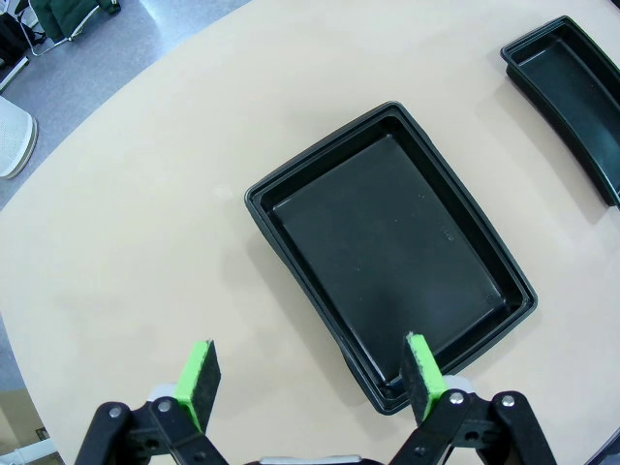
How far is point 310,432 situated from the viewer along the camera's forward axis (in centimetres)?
24.1

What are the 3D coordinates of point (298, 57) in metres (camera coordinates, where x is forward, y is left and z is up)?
(0.296, 0.010, 0.167)

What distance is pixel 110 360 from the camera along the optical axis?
26.7 cm

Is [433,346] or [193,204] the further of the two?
[193,204]

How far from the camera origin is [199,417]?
0.099m

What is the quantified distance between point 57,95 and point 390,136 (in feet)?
6.628

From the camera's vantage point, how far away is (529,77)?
0.243 metres

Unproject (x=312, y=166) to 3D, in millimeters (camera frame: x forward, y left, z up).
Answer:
(253, -2, 52)

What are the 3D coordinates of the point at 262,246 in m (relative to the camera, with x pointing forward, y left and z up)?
(0.269, 0.037, -0.007)

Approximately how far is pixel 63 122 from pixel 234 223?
5.805ft

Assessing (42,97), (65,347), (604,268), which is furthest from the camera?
(42,97)

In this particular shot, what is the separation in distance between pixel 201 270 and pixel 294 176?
10.5cm

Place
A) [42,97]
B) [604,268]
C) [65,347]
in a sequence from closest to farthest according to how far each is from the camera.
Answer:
[604,268]
[65,347]
[42,97]

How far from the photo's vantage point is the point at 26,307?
0.287m

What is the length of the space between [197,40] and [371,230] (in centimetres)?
26.5

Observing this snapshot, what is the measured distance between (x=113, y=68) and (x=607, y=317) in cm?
197.5

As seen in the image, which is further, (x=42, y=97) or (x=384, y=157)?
(x=42, y=97)

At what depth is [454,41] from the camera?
11.12 inches

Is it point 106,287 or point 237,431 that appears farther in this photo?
point 106,287

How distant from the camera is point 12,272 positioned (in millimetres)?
297

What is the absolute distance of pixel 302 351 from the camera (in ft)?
0.828

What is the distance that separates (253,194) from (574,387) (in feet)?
1.025

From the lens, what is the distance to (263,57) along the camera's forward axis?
30.0 centimetres
